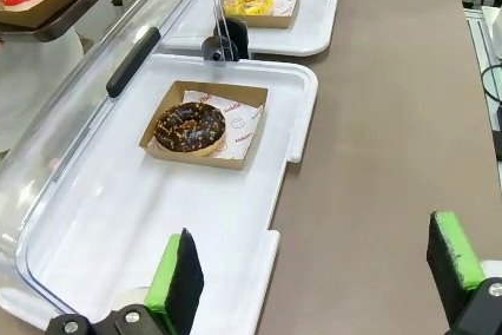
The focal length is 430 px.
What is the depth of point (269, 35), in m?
0.71
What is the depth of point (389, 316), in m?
0.38
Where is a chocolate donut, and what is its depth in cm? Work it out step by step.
Pixel: (190, 127)
Endpoints: (157, 122), (224, 132)
Size in pixels = sqrt((224 - 157)**2 + (132 - 122)**2) = 68 px
Physical size ~ 9.0 cm
Distance from the camera = focal length * physical size / size in pixels = 430 * 9.0 / 68 = 56.9 cm
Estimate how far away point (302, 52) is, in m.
0.66
